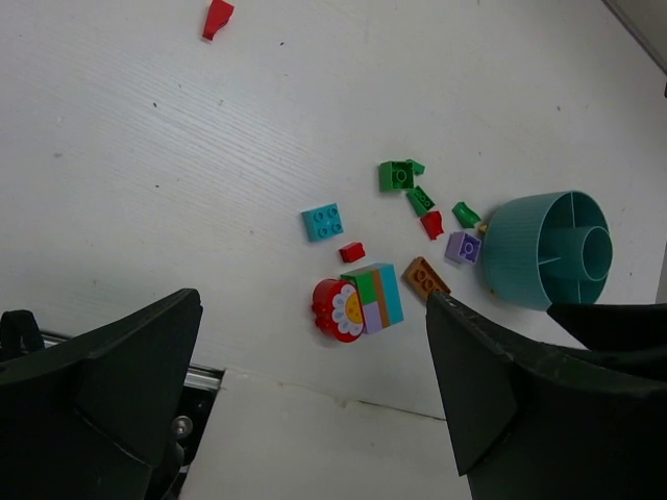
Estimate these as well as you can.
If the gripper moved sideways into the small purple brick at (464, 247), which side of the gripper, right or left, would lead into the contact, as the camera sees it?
right
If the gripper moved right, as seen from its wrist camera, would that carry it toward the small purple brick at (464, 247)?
yes
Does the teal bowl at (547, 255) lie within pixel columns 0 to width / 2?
no
